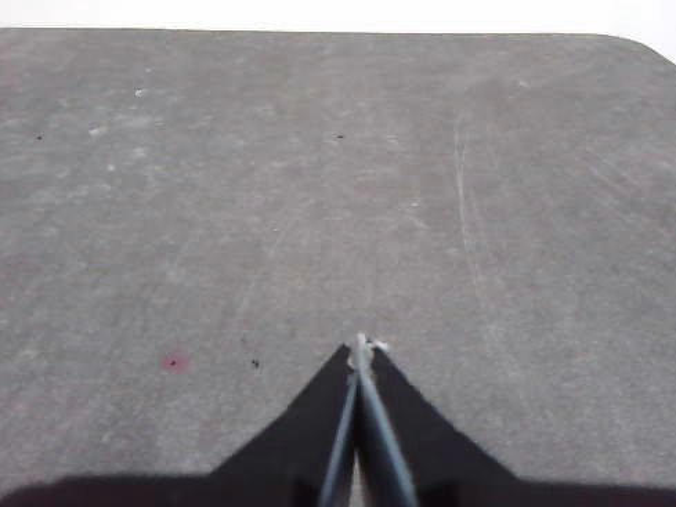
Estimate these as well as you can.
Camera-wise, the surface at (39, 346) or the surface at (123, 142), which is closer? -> the surface at (39, 346)
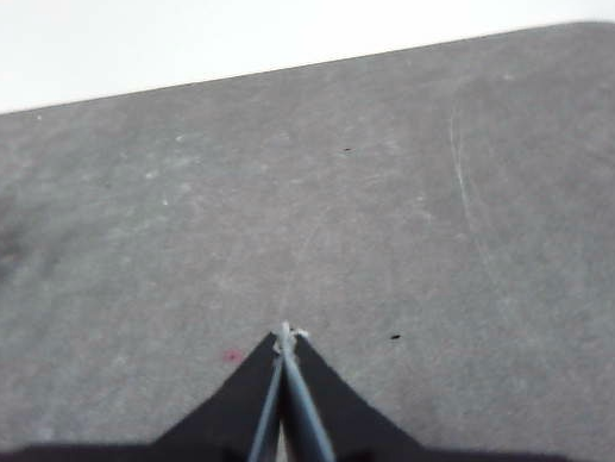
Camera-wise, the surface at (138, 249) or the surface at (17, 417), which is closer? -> the surface at (17, 417)
